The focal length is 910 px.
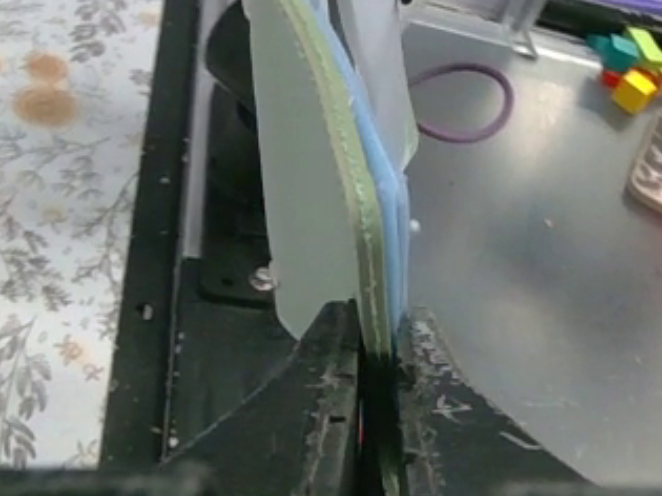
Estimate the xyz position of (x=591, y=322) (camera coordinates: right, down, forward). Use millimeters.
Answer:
(179, 51, 610)

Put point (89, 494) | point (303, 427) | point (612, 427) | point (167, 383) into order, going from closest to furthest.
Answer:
point (89, 494) → point (303, 427) → point (167, 383) → point (612, 427)

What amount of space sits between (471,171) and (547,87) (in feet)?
0.565

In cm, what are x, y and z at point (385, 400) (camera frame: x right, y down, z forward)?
(0.8, 2.0, 12.1)

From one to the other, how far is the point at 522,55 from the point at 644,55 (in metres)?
0.123

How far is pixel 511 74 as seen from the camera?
798mm

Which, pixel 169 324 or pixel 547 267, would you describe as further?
pixel 547 267

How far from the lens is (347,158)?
12.8 centimetres

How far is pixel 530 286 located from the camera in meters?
0.615

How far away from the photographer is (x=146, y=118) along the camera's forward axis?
0.617 metres

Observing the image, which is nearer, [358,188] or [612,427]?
[358,188]

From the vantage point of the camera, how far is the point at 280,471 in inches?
3.19

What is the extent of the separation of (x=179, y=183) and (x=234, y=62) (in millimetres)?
121

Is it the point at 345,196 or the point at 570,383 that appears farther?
the point at 570,383

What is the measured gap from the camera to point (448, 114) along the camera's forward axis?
72.4 cm

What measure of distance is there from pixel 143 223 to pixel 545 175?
0.323 meters

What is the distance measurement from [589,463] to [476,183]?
232 mm

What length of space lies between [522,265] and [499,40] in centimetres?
29.0

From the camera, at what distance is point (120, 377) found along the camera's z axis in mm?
483

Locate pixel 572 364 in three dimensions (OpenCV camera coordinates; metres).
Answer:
(0.157, 0.075, 0.578)

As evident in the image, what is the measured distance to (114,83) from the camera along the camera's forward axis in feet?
2.069

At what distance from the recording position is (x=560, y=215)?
0.679m

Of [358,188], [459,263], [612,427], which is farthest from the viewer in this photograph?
[459,263]
